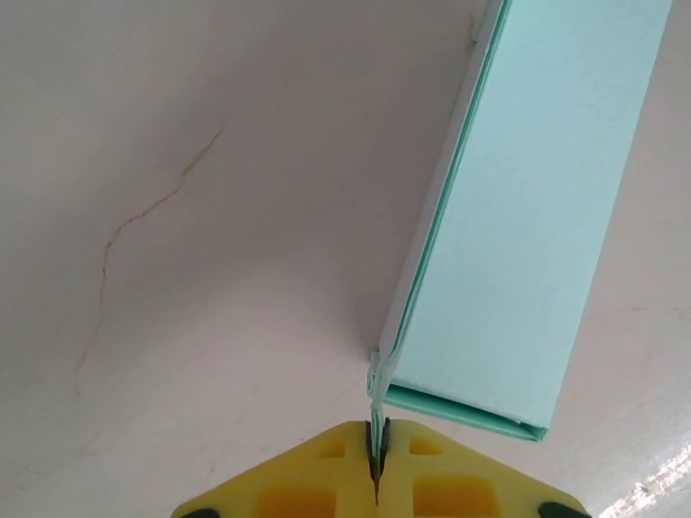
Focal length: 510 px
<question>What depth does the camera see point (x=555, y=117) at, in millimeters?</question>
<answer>About 118 mm.</answer>
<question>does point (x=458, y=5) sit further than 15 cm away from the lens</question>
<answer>yes</answer>
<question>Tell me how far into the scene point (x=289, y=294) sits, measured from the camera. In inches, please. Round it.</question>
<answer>Close to 9 in.</answer>
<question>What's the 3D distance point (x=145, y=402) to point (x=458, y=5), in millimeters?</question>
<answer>Looks like 222 mm.</answer>
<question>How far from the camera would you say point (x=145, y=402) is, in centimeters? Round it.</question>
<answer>Point (x=145, y=402) sits about 22 cm away.</answer>
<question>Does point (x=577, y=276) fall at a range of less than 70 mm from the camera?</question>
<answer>no</answer>
